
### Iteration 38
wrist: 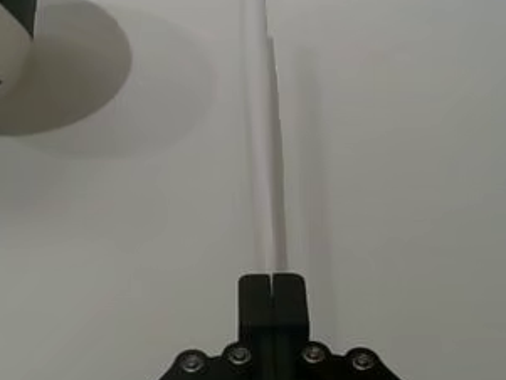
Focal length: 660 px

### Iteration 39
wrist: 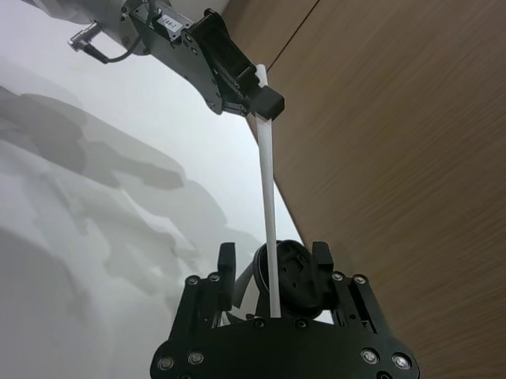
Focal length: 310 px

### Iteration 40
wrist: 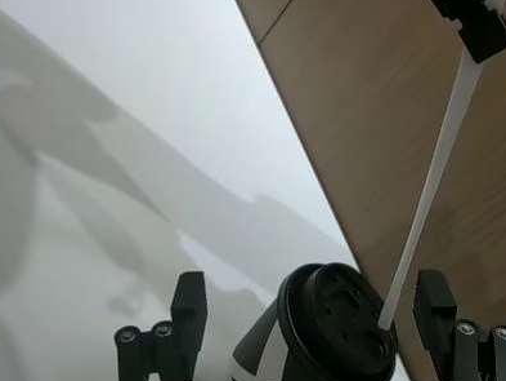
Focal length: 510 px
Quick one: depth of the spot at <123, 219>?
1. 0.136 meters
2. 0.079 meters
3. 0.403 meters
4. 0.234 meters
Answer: 3. 0.403 meters
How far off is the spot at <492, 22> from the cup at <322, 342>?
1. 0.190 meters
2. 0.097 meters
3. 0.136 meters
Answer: 1. 0.190 meters
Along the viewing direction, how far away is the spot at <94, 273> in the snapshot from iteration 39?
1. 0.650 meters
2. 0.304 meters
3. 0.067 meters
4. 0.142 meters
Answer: 2. 0.304 meters
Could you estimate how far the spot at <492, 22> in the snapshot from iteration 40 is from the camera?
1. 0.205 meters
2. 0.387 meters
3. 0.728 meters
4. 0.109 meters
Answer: 1. 0.205 meters
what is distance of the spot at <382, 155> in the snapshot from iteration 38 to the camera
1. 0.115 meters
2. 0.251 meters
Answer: 2. 0.251 meters
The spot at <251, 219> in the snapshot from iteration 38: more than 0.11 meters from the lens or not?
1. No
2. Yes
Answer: 2. Yes
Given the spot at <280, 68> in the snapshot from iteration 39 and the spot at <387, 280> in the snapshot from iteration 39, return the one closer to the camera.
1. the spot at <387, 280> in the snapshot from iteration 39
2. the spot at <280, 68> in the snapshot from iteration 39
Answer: 1. the spot at <387, 280> in the snapshot from iteration 39
